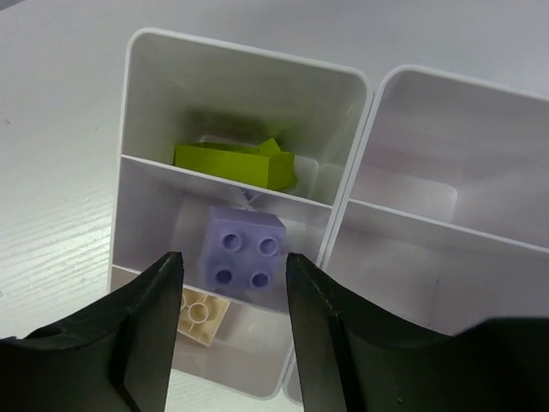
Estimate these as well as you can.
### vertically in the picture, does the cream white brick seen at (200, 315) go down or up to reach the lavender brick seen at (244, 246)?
up

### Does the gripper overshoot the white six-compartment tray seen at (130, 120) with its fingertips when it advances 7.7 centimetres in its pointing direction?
yes

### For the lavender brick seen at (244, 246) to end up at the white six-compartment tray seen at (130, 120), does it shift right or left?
left

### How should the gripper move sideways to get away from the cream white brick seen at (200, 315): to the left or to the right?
right

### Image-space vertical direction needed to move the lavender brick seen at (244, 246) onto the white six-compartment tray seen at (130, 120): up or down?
up

